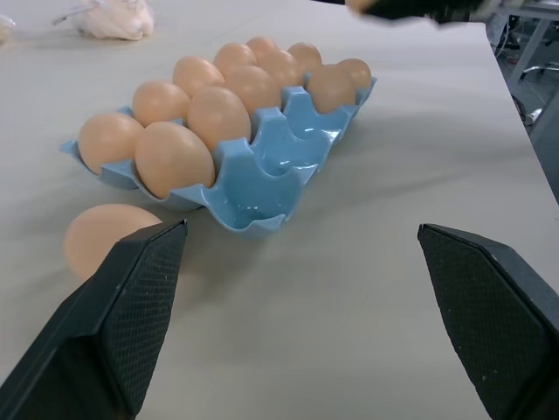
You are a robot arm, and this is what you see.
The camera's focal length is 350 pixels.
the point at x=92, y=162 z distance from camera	7.7 in
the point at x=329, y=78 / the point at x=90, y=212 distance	8.0 in
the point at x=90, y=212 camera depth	6.1 in
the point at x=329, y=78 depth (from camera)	10.8 in
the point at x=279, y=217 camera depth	6.5 in
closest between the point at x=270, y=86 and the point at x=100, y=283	The point at x=100, y=283
